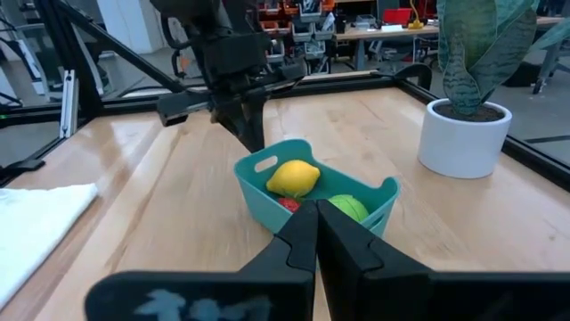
Prompt: I'm curious, is the yellow lemon wider than 0.09 metres? Write 1 for yes and 0 for no.
Response: 0

Prompt: Looking at this image, is the plant placed to the right or the left of the yellow lemon?
Response: Right

Prompt: Taking the plant as the starting point, is the yellow lemon up or down in the frame?
Response: Down

